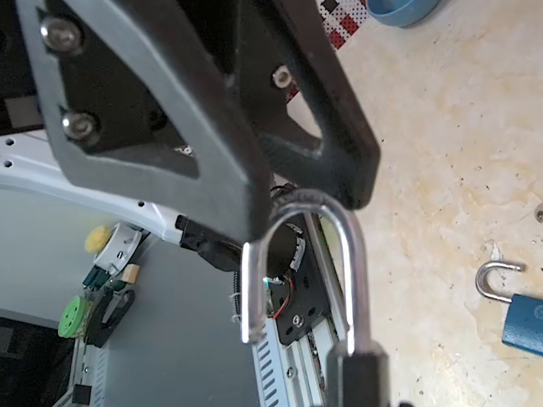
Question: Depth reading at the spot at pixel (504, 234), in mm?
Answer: About 349mm.

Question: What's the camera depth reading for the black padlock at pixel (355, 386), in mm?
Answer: It's roughly 78mm from the lens.

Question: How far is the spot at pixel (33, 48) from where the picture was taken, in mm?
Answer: I'd estimate 113mm.

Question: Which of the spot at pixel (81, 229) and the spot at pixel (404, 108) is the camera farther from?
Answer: The farther one is the spot at pixel (81, 229).

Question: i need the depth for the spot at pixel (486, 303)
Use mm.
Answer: The camera is 341mm from the spot at pixel (486, 303).

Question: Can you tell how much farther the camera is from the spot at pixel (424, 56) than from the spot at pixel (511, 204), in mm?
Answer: That's about 154mm.

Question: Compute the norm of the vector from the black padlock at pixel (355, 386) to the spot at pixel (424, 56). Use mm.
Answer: roughly 505mm

